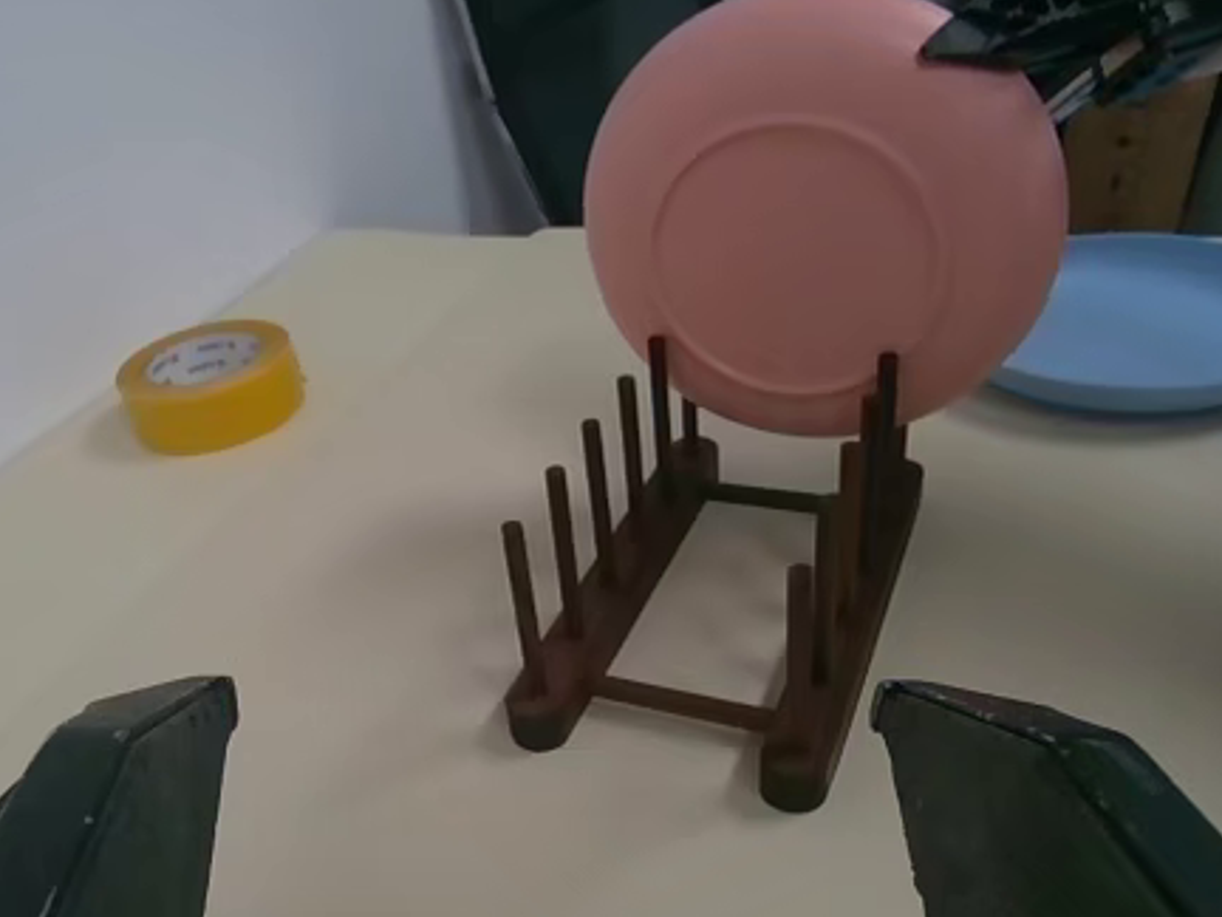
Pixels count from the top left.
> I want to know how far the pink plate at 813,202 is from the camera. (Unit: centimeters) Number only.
37.0
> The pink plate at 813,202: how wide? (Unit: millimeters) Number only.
160
